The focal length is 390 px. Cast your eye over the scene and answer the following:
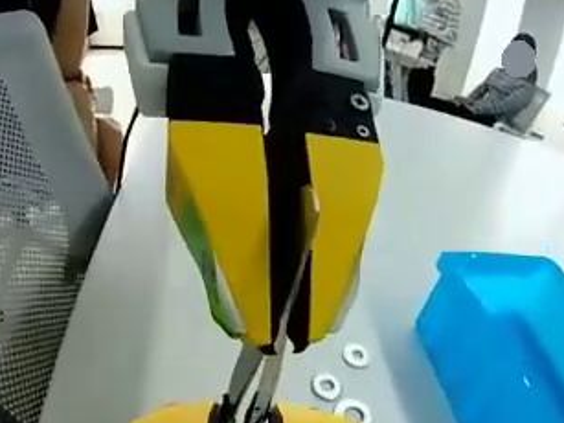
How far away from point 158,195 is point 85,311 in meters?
0.128

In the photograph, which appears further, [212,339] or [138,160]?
[138,160]

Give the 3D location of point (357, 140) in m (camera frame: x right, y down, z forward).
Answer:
(0.018, -0.017, 0.093)

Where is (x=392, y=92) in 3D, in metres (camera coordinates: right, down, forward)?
(0.702, -0.748, 2.311)

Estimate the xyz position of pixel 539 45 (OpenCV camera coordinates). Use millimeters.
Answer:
(2926, -1885, 3380)

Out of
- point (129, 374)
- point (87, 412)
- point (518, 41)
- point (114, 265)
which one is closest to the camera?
point (87, 412)

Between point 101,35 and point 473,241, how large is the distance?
4489 millimetres

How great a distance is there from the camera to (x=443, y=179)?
45.8 centimetres

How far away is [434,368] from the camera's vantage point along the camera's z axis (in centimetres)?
19.9

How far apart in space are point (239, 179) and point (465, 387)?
0.169 meters

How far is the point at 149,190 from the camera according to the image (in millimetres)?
296

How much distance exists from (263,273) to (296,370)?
0.129 meters

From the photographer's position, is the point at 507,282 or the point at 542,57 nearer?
the point at 507,282

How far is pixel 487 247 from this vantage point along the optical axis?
1.107 feet

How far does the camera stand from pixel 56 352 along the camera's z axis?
0.185 meters

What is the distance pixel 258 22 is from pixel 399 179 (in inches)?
12.87

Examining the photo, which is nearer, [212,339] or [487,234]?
[212,339]

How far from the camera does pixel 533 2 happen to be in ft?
10.157

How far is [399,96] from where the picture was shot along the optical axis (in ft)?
7.587

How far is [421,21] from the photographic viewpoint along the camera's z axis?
69.11 inches

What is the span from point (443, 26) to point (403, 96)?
586mm

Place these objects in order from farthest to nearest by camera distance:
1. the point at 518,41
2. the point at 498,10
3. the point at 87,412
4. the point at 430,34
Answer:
the point at 498,10, the point at 518,41, the point at 430,34, the point at 87,412

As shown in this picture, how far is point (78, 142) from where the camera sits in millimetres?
251
